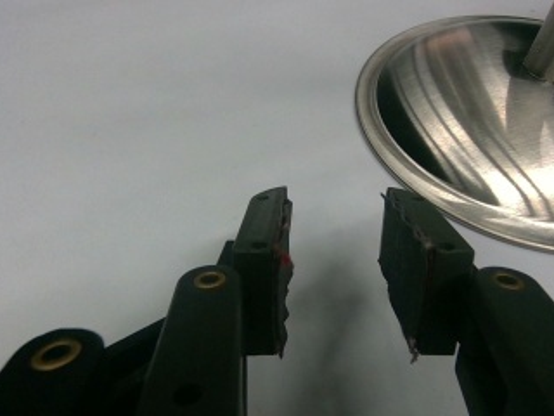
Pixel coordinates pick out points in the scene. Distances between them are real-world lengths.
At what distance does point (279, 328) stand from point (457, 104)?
128mm

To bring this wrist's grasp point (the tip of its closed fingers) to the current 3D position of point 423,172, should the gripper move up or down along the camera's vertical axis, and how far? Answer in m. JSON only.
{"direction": "up", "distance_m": 0.021}

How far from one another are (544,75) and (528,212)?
0.060m

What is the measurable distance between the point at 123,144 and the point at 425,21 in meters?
0.171

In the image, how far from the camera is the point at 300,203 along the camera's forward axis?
0.453 feet

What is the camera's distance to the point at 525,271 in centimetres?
11.4

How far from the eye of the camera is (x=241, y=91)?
180 mm

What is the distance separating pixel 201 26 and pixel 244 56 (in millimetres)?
41

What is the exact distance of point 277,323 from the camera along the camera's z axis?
7.7cm

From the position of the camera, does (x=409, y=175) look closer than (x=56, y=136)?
Yes

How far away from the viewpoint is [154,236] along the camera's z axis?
0.135m

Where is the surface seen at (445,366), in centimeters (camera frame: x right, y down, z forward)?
(4.7, 4.4, 10.0)

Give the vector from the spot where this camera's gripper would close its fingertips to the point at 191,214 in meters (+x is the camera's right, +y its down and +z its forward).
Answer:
(-0.048, -0.005, 0.027)

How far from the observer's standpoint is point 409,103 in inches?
6.28

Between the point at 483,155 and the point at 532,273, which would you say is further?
the point at 483,155

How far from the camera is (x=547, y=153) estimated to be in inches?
5.28

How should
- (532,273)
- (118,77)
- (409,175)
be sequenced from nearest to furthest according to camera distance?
(532,273)
(409,175)
(118,77)

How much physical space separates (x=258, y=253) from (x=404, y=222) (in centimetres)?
3.2

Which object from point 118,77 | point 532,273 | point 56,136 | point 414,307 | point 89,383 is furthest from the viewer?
point 118,77

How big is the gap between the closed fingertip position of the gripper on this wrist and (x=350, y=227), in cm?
1.9

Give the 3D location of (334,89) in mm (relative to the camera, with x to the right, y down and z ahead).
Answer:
(27, -56, 175)

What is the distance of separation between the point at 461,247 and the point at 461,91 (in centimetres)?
11.8

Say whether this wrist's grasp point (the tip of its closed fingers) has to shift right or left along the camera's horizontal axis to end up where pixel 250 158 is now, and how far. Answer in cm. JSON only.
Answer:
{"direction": "left", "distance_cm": 2.8}

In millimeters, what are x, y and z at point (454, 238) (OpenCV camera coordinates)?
(34, 6, 71)

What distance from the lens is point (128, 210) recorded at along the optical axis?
143 mm

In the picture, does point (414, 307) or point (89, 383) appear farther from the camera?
point (414, 307)

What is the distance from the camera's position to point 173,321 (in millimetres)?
60
